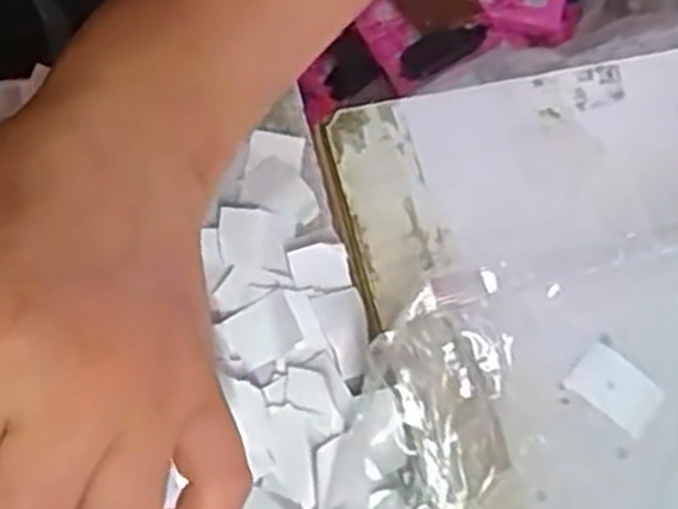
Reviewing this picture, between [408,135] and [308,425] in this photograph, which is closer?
[308,425]

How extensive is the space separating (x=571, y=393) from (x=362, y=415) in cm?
7.2

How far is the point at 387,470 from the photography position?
0.994 feet

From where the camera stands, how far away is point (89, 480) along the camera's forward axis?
0.196 meters

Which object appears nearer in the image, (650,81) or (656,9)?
(650,81)

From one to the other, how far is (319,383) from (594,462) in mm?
94

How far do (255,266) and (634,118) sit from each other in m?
0.151

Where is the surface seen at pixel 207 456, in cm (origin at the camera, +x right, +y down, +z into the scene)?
(-3.3, 5.1, 21.8)

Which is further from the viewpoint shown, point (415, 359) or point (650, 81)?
point (650, 81)

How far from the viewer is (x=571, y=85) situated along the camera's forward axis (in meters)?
0.359

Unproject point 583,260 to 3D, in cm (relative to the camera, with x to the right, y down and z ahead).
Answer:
(7.9, 0.3, 34.3)

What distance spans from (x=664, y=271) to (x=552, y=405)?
0.209 ft

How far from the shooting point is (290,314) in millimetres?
309

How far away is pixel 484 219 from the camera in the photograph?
13.19 inches

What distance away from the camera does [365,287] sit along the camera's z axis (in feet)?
1.046

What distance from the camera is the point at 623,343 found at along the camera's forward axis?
338 millimetres

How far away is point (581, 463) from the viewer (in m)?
0.323

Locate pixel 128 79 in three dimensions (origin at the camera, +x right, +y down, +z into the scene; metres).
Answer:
(-0.056, -0.047, 0.227)

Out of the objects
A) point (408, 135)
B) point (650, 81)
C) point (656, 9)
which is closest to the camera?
point (408, 135)

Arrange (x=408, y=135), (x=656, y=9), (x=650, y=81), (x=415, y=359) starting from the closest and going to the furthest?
(x=415, y=359)
(x=408, y=135)
(x=650, y=81)
(x=656, y=9)

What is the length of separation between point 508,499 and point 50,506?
0.550 ft

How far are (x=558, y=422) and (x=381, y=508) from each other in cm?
6.8

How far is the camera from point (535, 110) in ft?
1.163
